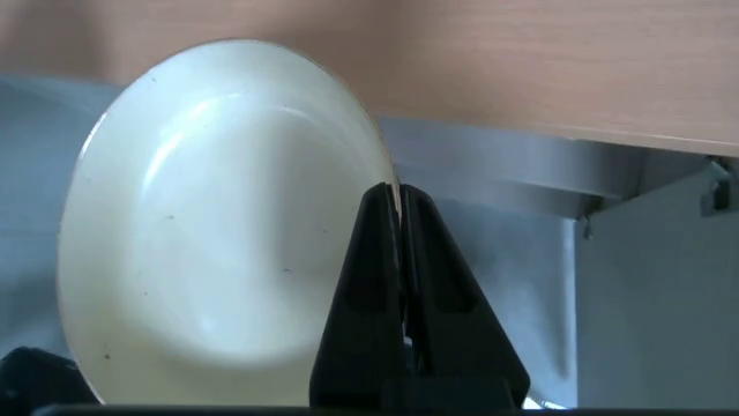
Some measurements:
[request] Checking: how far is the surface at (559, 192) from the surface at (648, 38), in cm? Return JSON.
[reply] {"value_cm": 64.8}
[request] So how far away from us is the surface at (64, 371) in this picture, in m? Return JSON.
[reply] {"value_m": 0.515}
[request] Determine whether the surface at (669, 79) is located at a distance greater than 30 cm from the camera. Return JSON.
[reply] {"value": false}
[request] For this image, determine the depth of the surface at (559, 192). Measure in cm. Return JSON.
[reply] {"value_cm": 77.4}
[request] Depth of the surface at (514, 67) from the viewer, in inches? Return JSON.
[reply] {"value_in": 7.7}
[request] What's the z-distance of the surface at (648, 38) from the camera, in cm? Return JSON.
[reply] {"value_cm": 18.1}
